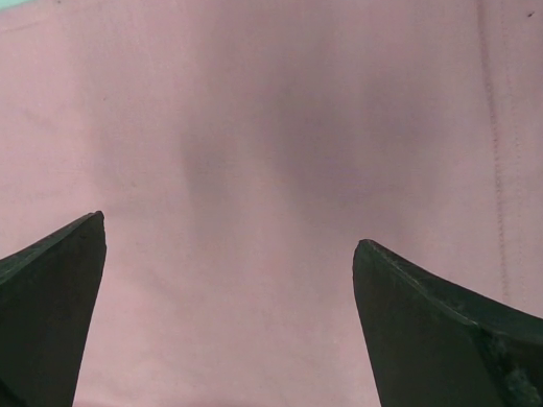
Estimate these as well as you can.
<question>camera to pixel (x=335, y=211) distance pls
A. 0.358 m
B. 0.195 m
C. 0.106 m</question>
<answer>B</answer>
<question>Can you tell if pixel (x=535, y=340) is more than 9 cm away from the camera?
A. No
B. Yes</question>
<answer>A</answer>
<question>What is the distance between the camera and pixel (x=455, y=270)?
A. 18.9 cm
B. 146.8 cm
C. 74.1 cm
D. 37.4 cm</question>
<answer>A</answer>
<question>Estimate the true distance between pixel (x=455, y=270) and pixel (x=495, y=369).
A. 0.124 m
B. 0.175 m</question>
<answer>A</answer>
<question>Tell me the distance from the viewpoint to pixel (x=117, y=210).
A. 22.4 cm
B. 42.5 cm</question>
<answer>A</answer>
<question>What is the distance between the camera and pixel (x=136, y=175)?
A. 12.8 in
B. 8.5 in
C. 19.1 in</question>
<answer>B</answer>
